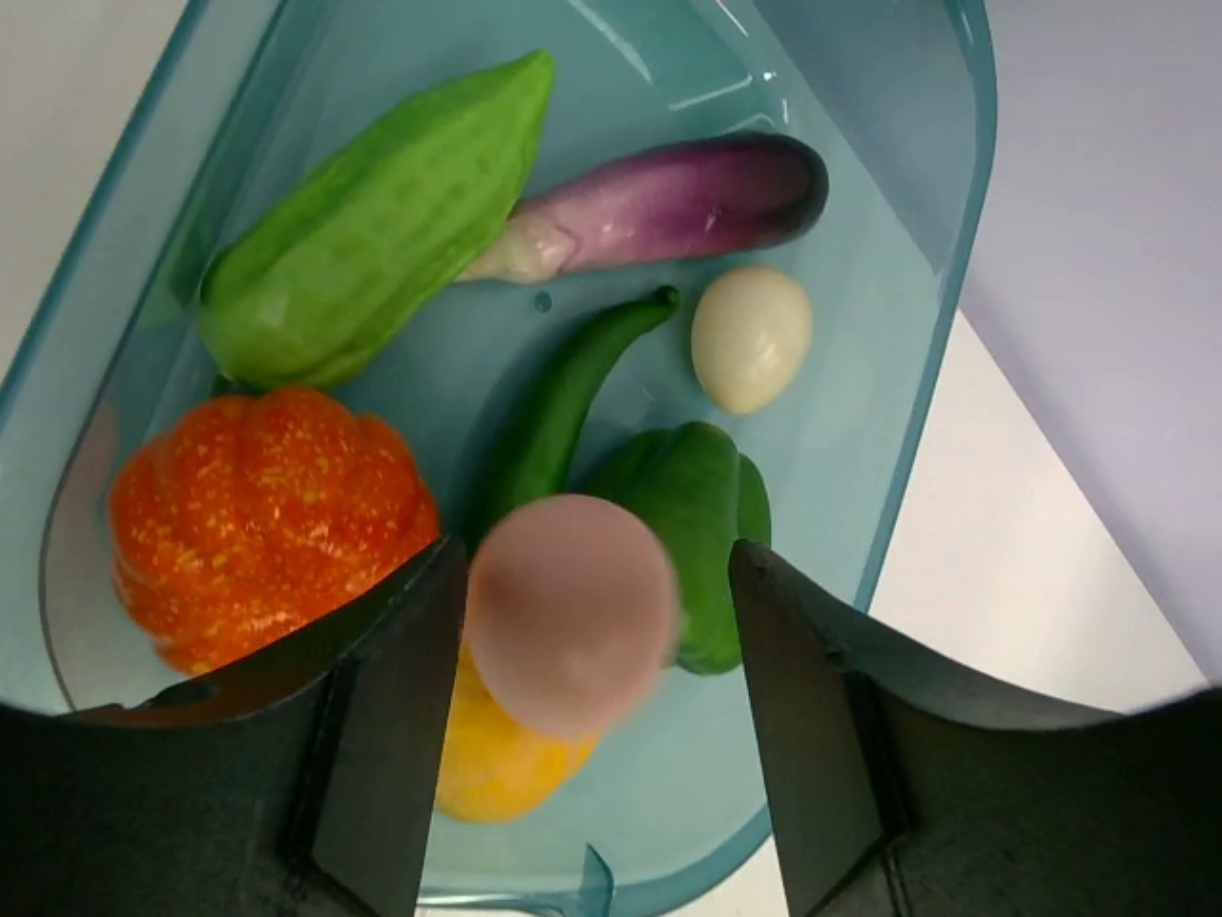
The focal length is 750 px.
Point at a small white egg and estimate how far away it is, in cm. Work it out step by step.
Location: (749, 339)
Edges: (752, 266), (752, 411)
Size in the image = 411 - 266 = 145 px
Real size ≈ 5.8 cm
Depth = focal length × real size / size in the image = 750 × 5.8 / 145 = 30.0 cm
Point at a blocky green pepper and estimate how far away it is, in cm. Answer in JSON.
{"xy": [697, 518], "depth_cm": 25.3}
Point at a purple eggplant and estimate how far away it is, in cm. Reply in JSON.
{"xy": [669, 201], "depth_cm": 26.5}
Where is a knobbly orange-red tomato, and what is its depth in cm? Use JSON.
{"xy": [258, 526], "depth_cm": 17.3}
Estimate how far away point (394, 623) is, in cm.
9.9
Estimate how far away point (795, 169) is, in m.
0.294
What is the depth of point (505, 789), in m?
0.204
